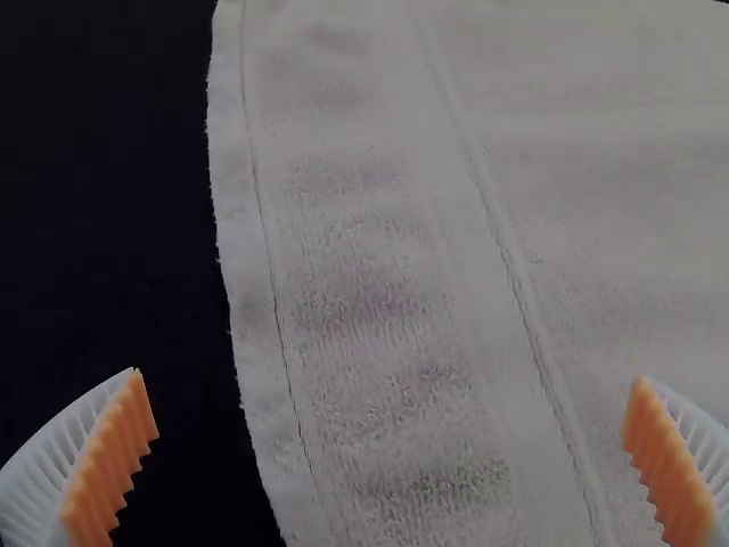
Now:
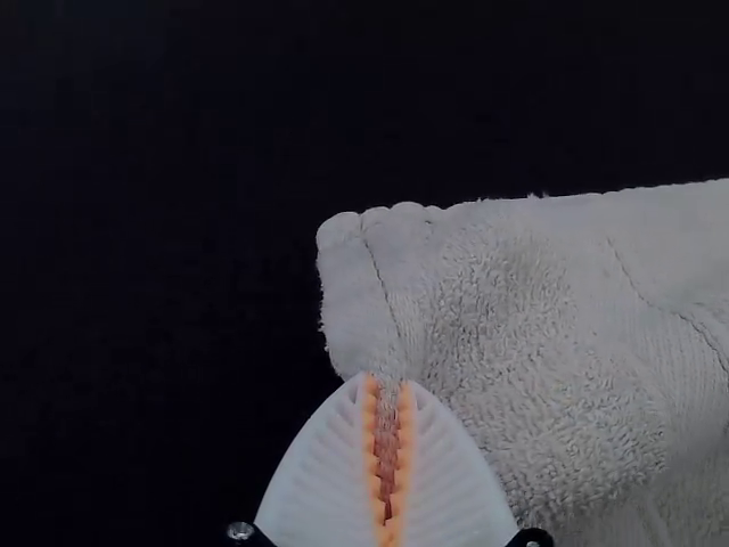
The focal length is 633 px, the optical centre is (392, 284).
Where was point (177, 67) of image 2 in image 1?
out of view
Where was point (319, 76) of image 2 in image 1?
out of view
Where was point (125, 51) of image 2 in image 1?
out of view
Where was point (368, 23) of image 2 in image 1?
out of view
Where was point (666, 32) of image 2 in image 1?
out of view
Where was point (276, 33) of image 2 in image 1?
out of view
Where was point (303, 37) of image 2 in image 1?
out of view
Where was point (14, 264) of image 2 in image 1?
out of view
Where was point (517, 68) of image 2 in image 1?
out of view
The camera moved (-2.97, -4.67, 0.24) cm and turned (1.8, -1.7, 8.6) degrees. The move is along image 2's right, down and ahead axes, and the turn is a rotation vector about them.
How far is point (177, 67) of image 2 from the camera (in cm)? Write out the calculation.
Match in image 1: out of view, so can't triangulate
Depth ≈ 25.9 cm
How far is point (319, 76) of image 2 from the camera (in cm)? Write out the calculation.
Match in image 1: out of view, so can't triangulate
Depth ≈ 25.6 cm
